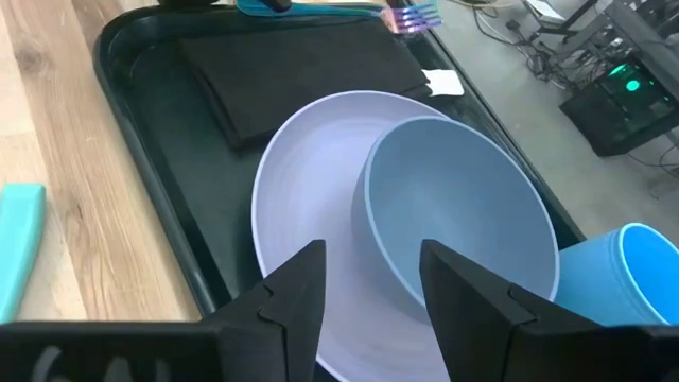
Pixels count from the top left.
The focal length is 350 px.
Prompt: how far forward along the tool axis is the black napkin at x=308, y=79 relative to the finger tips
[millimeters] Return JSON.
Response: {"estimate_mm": 262}

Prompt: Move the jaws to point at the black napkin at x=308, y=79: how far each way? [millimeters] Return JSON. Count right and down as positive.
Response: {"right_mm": -43, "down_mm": -43}

